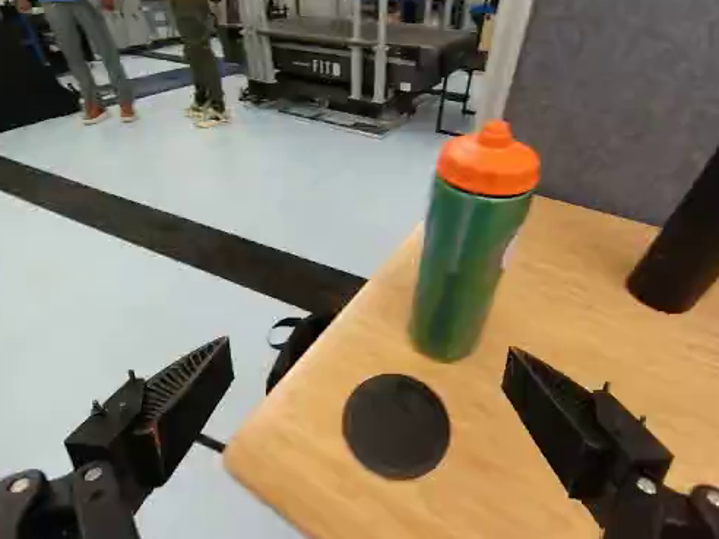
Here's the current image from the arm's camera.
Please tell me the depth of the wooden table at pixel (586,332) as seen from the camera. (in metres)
That's 0.380 m.
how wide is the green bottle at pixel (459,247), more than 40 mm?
yep
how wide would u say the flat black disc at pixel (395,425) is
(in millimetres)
It's about 89 mm across.
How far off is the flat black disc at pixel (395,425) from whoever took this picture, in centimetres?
Its depth is about 29.0 cm.
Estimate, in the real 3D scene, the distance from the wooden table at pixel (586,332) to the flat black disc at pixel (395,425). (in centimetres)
Close to 24.2 cm.
